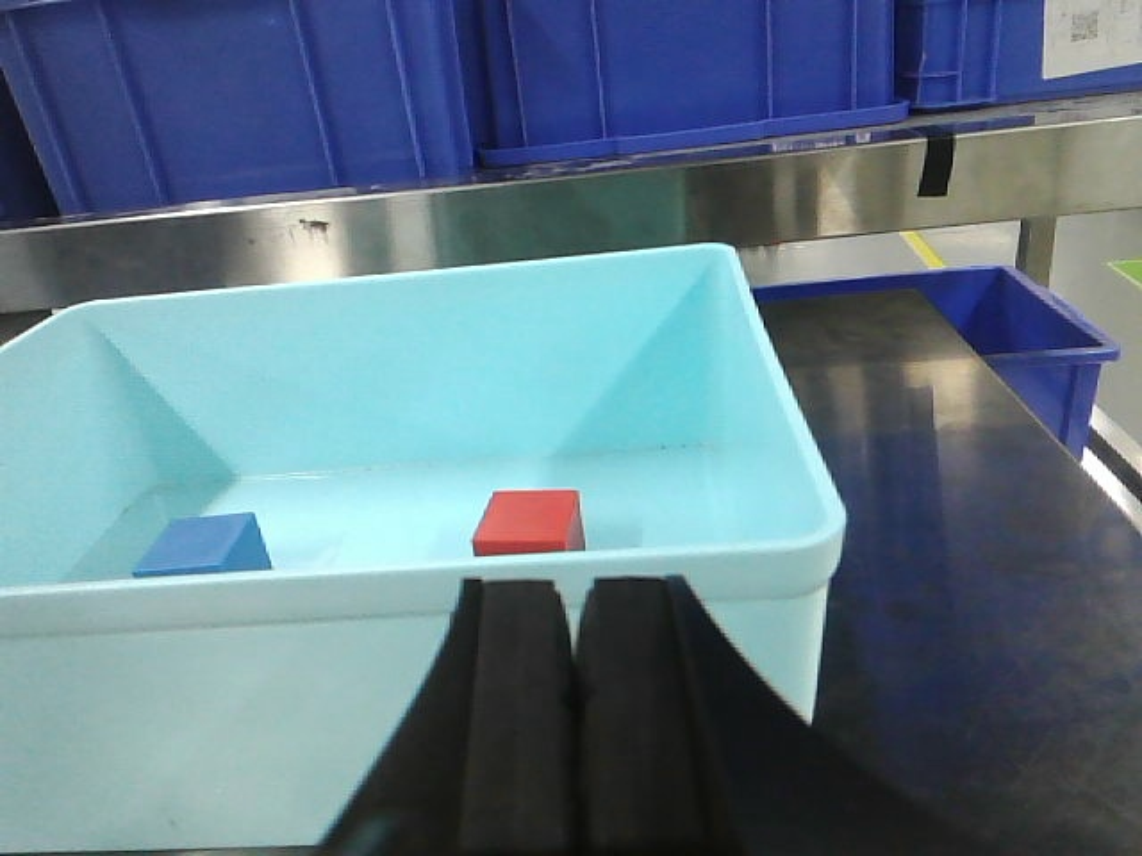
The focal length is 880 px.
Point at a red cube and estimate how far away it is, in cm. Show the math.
Pixel: (527, 521)
Endpoints: (479, 524), (581, 519)
Apparent size = sqrt((581 - 479)**2 + (524 - 519)**2) = 102 px
Physical size ~ 3.8 cm
Distance = focal length * physical size / apparent size = 880 * 3.8 / 102 = 32.8 cm
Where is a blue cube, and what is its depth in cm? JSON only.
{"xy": [204, 543], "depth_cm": 33.8}
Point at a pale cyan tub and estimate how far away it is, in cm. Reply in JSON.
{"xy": [787, 446], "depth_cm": 24.5}
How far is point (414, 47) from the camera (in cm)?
60.7
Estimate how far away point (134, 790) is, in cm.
24.1
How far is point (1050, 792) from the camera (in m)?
0.244
